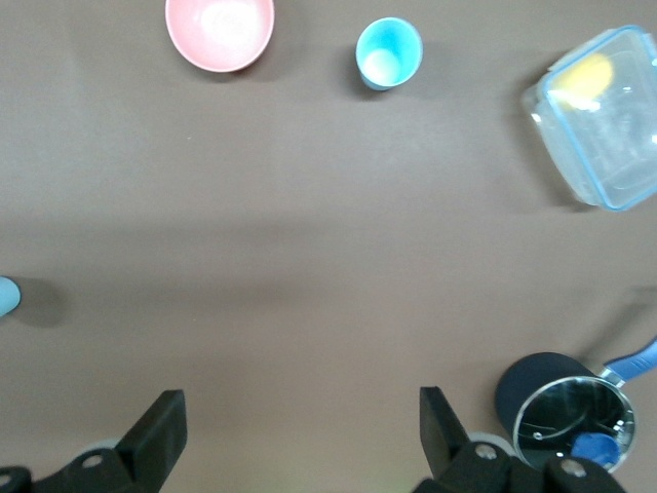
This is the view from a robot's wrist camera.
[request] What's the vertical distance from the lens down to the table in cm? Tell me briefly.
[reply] The camera is at 58.5 centimeters.
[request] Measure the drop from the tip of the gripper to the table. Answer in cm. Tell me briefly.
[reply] The drop is 43.6 centimeters.
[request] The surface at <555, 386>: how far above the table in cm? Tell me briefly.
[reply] Its height is 7.0 centimeters.
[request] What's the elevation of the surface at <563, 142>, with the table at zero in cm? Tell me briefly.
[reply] It's 6.4 centimeters up.
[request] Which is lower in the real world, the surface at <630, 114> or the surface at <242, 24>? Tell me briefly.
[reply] The surface at <242, 24> is lower.
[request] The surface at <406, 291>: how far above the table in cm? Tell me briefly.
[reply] It's 0.0 centimeters up.
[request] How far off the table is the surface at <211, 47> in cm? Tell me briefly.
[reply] It's 1.9 centimeters up.
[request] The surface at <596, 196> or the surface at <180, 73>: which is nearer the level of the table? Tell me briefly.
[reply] It's the surface at <180, 73>.
